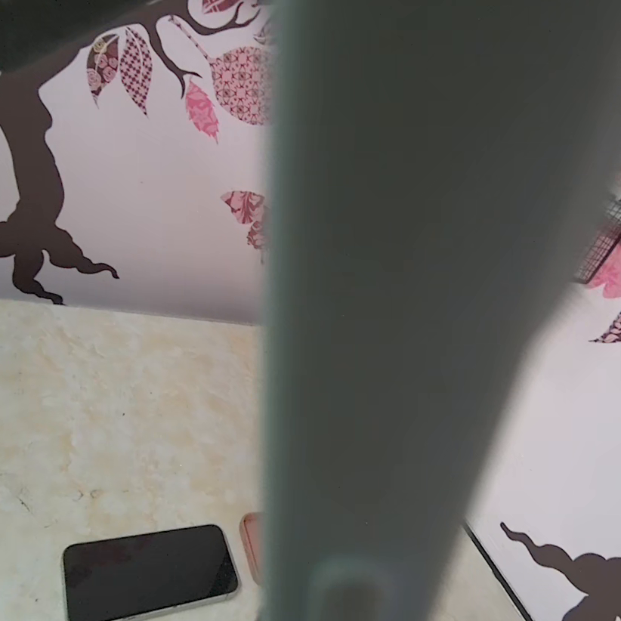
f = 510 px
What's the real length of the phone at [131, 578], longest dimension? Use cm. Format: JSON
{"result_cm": 14}
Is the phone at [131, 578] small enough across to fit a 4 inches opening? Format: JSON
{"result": true}
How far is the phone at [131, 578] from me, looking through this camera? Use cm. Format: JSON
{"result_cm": 43}
